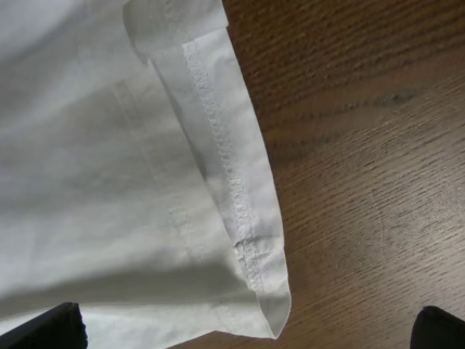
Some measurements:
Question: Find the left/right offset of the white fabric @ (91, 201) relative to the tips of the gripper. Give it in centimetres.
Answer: Left by 7.0 centimetres

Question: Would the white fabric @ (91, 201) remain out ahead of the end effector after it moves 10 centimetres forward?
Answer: No

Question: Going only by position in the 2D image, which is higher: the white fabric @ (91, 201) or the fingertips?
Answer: The white fabric @ (91, 201)

